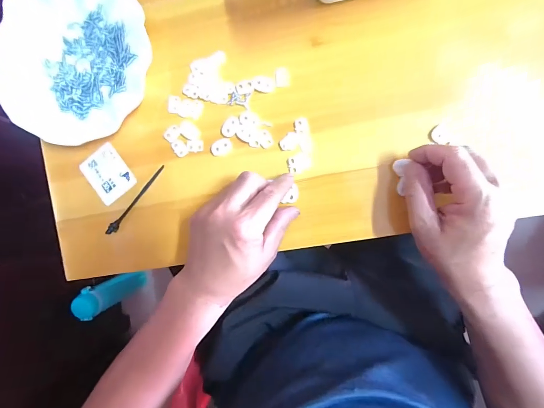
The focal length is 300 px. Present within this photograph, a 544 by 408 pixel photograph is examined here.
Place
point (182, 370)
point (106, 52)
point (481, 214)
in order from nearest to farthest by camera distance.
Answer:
point (481, 214)
point (182, 370)
point (106, 52)

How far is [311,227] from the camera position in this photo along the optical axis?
342 millimetres

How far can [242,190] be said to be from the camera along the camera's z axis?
281 millimetres

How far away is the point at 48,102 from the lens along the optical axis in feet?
1.156

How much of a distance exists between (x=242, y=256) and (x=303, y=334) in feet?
0.498

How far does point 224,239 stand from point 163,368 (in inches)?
5.80

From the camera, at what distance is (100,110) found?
34.3 centimetres

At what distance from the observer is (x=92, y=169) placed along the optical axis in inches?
14.04

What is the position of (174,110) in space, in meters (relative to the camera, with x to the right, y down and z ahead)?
(-0.110, -0.106, 0.339)

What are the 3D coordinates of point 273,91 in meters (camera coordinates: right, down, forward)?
(0.001, -0.122, 0.327)

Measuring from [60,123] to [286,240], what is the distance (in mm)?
290

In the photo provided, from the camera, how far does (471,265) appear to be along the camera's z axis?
0.254 meters

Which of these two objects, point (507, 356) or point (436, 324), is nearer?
point (507, 356)

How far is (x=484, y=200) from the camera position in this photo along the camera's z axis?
233 millimetres

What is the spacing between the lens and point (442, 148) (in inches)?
10.08

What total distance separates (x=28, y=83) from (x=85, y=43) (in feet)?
0.270

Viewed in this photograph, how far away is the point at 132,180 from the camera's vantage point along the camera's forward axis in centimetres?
35.2

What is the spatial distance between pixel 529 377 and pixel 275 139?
316 millimetres

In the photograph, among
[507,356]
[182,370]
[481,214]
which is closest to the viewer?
[481,214]

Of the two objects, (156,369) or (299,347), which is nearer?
(156,369)

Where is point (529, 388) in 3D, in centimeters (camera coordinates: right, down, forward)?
(22.3, 16.0, 25.9)

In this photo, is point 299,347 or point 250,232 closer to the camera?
point 250,232

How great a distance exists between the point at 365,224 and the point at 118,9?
13.99 inches
